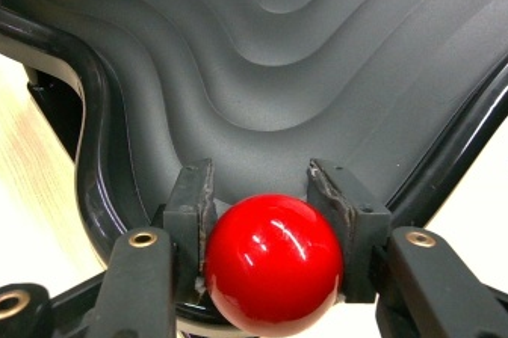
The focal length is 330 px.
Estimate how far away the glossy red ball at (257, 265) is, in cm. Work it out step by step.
Physical size ≈ 3.1 cm
Opposite edges: (204, 265), (342, 265)
Apparent size = 342 - 204 = 138 px
Distance from the camera = focal length * physical size / apparent size = 330 * 3.1 / 138 = 7.4 cm
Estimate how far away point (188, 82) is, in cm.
17.1
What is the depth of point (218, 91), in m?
0.167
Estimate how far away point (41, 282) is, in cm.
19.6
